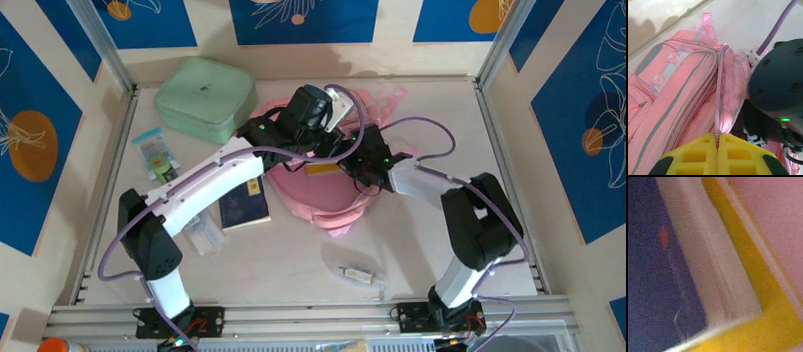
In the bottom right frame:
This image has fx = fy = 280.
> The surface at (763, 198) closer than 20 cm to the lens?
Yes
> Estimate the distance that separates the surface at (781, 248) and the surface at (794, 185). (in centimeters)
2.6
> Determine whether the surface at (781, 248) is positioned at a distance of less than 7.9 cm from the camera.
No
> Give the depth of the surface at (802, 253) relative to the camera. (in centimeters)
11.6
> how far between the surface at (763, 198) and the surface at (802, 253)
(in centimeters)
3.0
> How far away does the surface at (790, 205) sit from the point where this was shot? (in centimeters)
12.0
